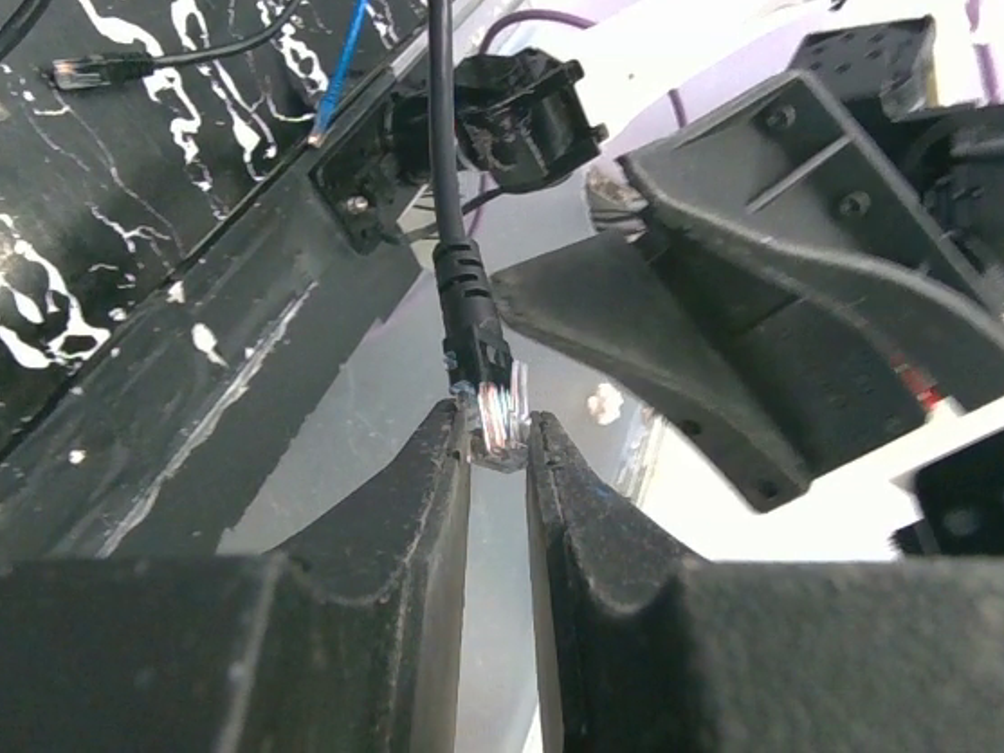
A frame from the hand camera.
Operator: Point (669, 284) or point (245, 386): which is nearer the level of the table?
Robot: Point (245, 386) is lower.
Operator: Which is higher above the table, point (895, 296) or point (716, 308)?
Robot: It's point (895, 296).
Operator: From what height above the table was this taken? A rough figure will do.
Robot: It's 36 centimeters up.
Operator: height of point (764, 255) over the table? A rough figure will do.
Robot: It's 32 centimeters up.
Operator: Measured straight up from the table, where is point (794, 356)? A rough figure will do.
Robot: Its height is 31 centimeters.
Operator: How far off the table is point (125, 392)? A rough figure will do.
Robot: It's 0 centimeters up.
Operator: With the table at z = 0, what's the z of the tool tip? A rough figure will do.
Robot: The tips are 28 centimeters up.
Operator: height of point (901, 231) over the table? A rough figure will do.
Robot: It's 34 centimeters up.
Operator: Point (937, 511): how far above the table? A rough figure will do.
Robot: It's 35 centimeters up.
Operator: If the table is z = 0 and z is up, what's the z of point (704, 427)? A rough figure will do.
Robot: It's 29 centimeters up.
